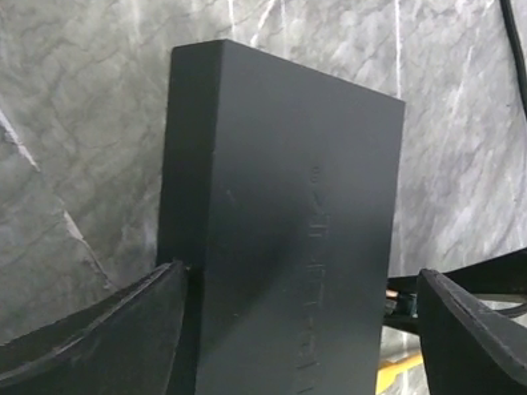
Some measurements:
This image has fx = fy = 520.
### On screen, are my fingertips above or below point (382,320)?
above

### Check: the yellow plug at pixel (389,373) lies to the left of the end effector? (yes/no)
no

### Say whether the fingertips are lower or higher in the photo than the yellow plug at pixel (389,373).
higher

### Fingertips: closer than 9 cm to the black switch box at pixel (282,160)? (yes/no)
yes

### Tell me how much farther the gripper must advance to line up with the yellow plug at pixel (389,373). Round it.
3 cm

